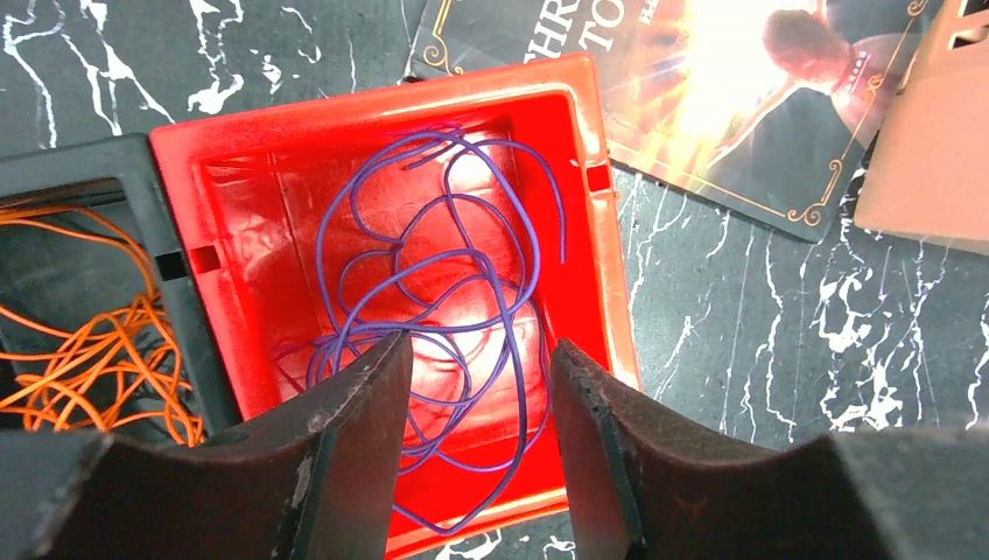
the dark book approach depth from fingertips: 13 cm
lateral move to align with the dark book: right by 12 cm
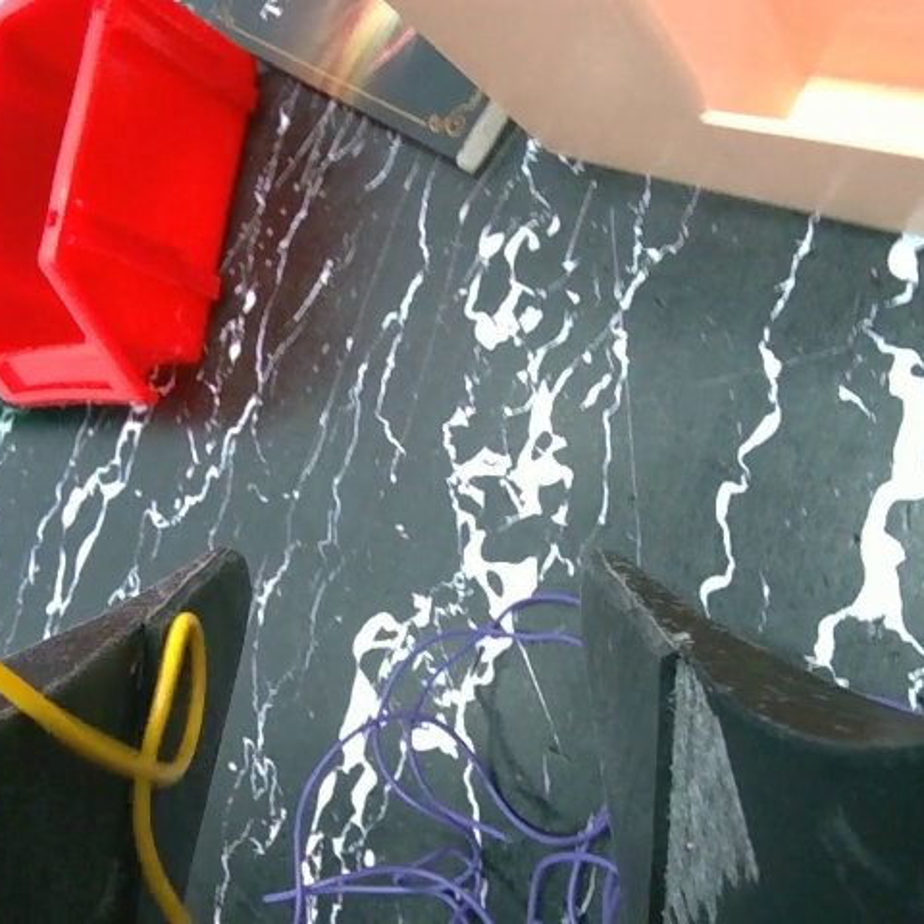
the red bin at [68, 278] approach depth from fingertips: 17 cm
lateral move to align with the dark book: left by 3 cm
